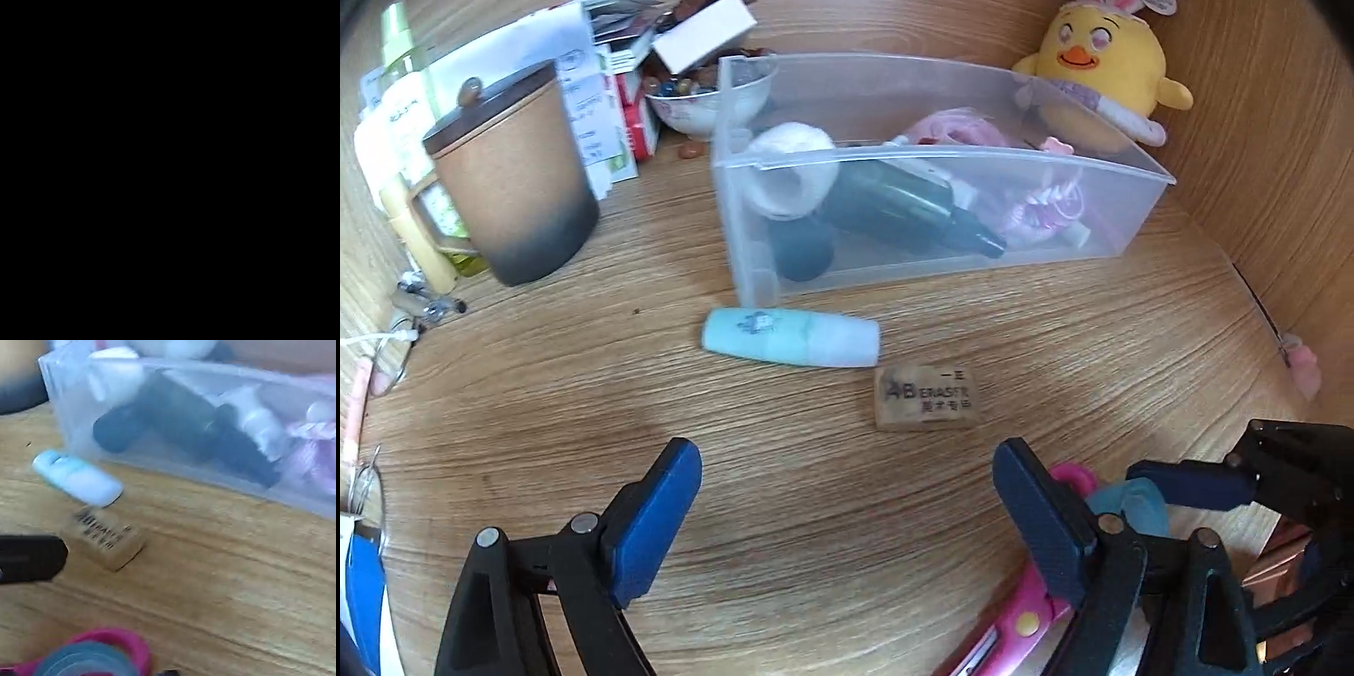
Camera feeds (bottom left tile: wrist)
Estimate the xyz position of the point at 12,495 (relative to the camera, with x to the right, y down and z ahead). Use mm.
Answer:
(-100, -10, 236)

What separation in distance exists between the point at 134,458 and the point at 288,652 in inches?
5.79

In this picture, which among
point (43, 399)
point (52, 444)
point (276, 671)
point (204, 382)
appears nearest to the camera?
point (276, 671)

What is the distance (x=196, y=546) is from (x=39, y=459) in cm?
12.1

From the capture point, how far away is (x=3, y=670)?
9.7 cm

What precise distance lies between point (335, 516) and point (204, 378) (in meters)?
0.098

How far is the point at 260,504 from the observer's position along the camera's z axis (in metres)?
0.212

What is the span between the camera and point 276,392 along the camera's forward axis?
0.552 ft

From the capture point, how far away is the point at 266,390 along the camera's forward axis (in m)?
0.170

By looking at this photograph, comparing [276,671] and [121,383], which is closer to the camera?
[276,671]

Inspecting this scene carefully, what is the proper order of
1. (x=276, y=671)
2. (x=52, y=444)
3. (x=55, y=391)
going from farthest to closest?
(x=52, y=444) > (x=55, y=391) > (x=276, y=671)

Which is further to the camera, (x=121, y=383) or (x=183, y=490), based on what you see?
(x=183, y=490)

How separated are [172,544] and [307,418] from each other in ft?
0.299

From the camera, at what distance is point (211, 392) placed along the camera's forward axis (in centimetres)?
18.3

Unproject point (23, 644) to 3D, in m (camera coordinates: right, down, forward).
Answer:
(-0.061, 0.057, 0.147)

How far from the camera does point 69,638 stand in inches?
5.92

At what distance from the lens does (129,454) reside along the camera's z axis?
239 mm

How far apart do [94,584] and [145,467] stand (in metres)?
0.092

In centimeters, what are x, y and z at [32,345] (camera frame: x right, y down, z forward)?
(-11.3, -15.2, 31.3)

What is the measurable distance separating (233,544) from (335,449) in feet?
0.231

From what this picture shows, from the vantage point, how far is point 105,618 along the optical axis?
15.8cm

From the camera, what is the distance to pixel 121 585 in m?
0.172
